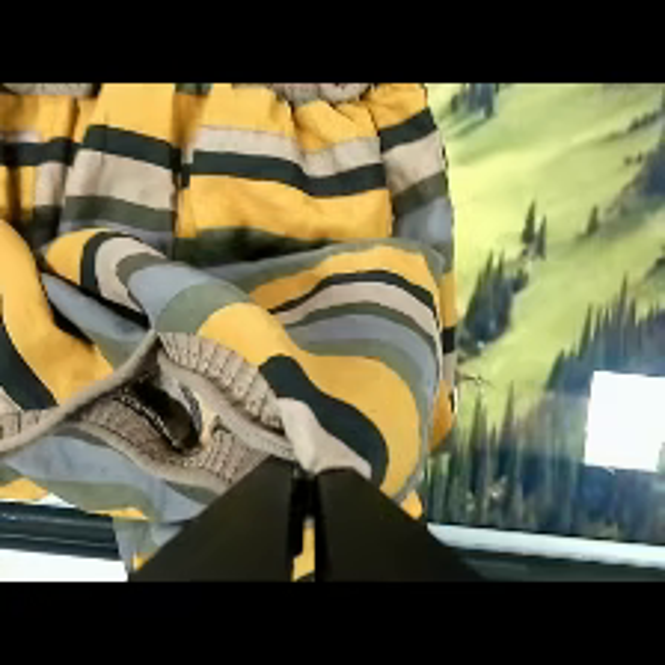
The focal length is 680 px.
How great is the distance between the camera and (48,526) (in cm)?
42.4

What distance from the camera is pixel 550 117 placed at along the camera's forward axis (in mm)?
408

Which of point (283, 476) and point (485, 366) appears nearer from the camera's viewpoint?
point (283, 476)

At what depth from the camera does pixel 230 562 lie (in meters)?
0.102

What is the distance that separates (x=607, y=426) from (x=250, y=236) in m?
0.246

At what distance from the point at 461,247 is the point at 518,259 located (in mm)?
35

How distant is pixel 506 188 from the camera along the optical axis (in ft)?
1.344

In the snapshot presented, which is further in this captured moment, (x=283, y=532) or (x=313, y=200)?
(x=313, y=200)

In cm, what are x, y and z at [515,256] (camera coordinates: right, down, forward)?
(13.6, -6.9, 41.2)

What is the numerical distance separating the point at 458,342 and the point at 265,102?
179 millimetres

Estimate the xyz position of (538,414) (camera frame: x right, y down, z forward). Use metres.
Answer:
(0.153, 0.027, 0.419)

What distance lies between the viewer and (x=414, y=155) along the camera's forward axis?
0.382 metres

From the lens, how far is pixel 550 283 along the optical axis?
1.357 feet

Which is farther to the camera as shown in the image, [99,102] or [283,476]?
[99,102]

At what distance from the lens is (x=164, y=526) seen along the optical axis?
37.6 centimetres

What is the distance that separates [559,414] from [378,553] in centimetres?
34.8

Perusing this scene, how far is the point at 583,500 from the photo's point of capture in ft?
1.390

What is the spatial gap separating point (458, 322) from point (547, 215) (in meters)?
0.083

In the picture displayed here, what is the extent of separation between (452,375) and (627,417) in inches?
4.49

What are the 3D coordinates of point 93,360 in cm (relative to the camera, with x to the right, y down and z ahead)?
(-9.4, -0.5, 32.8)

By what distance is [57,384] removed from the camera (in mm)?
328
